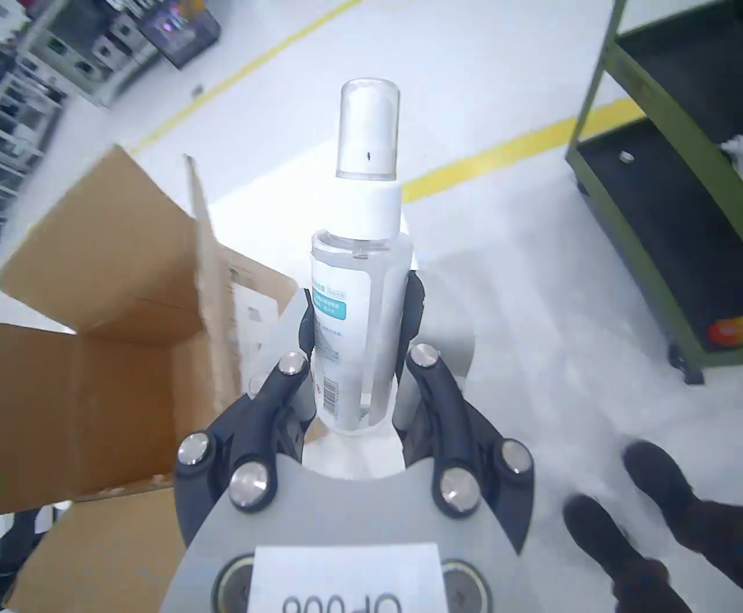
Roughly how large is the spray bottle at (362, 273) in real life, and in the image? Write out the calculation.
Physical size ≈ 13.4 cm
Edge pixels: (362, 78), (362, 432)
Size in the image = 432 − 78 = 354 px
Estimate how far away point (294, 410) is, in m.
0.080
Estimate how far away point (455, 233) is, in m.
1.008
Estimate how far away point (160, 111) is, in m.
2.256
